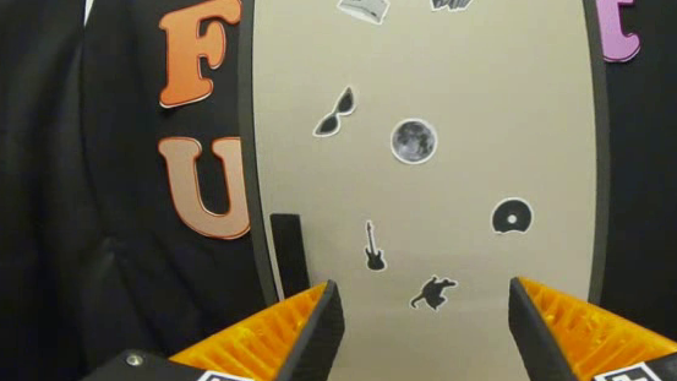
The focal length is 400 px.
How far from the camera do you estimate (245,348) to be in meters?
0.113

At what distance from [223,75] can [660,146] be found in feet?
3.265

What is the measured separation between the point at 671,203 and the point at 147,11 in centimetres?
138.1

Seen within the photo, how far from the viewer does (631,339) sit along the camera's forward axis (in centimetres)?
8.6

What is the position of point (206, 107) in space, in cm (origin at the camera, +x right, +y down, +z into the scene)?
(-30.9, -20.3, 87.1)

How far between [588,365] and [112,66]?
1129mm

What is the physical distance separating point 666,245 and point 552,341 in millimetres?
880

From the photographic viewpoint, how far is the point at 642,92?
0.654m

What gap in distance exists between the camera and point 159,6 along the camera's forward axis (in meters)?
0.859

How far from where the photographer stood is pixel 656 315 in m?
0.702

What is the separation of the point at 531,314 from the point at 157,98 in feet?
3.185

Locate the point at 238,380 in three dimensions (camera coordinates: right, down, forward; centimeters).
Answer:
(-2.7, 5.5, 8.7)

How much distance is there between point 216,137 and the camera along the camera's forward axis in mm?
877

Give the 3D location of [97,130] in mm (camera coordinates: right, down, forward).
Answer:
(-650, -140, 919)

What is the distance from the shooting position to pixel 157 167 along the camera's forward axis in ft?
3.003

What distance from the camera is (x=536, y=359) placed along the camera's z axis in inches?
4.21

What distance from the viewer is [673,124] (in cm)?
64.3
